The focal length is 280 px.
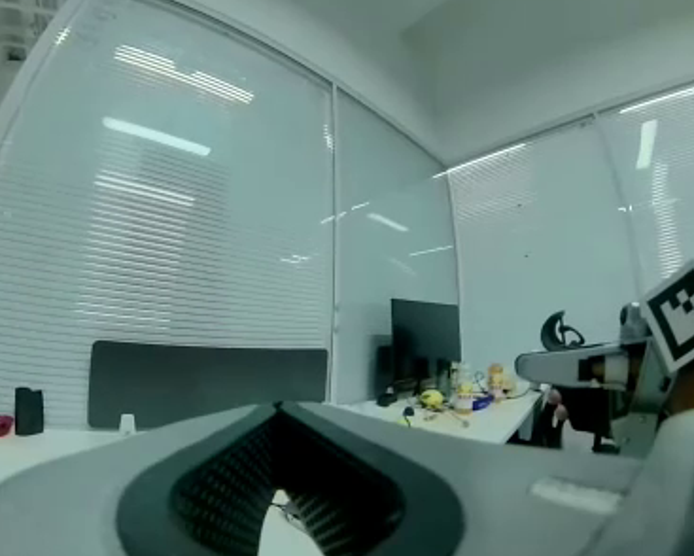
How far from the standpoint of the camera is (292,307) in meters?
1.016

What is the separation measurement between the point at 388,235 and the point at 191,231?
3.329ft

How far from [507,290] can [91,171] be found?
224.1 cm

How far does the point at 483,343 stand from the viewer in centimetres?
193.2

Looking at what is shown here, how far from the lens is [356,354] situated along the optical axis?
4.090 feet

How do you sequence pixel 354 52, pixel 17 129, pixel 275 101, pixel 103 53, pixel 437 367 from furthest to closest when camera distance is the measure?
pixel 354 52 > pixel 437 367 > pixel 275 101 > pixel 103 53 > pixel 17 129

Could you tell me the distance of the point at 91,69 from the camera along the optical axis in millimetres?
531

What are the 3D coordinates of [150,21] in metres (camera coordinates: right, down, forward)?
(-0.674, -0.998, 0.672)

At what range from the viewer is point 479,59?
1.991m

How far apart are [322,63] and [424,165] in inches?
38.61

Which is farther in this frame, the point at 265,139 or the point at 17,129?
the point at 265,139

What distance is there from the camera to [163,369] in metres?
0.638

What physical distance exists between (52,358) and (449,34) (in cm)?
341.1

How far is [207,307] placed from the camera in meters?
0.780

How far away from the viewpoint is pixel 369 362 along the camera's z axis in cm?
130.6

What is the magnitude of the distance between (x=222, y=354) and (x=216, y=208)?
1.532ft

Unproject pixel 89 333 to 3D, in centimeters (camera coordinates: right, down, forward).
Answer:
(-63.9, 15.5, 52.7)

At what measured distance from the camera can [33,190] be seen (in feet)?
1.401

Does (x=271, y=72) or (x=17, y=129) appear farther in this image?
(x=271, y=72)

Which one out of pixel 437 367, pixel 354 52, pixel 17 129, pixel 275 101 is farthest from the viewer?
pixel 354 52

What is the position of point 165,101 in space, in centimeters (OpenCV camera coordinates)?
(-57.2, -60.4, 71.9)

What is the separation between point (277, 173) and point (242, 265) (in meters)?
0.404

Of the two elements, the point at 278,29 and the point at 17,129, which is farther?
the point at 278,29
